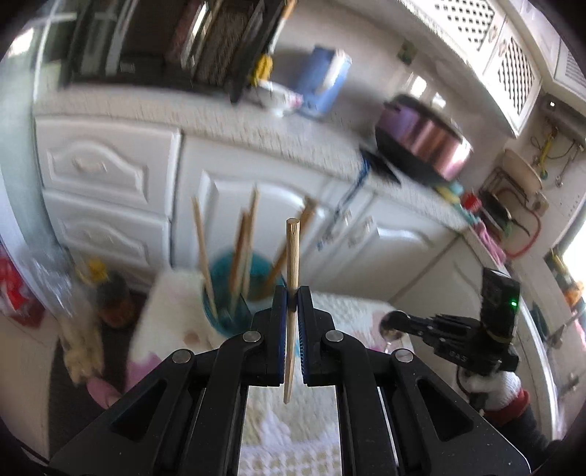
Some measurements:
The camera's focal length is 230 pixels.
Query: Work out how far point [255, 107] is from the camera's viewpoint. Report lengths in centimeters. Answer in JSON.
Result: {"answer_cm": 49.0}
Query: Could you estimate how far point [150, 120] is from the camera? Report lengths in centimeters. Answer in JSON.
Result: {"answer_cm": 31.9}
Query: Depth estimate for point [445, 88], please. Report lengths in centimeters. Answer in JSON.
Result: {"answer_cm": 67.5}
Query: What's the range from the camera to point [252, 359]? Report lengths in centimeters. Answer in JSON.
Result: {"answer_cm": 7.1}
Query: How far into the scene is point [154, 101], counting from the camera? Report lengths in centimeters. Answer in JSON.
Result: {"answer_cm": 31.2}
Query: Depth to point [313, 170], please. Report lengths in centimeters. Answer in JSON.
Result: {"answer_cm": 45.9}
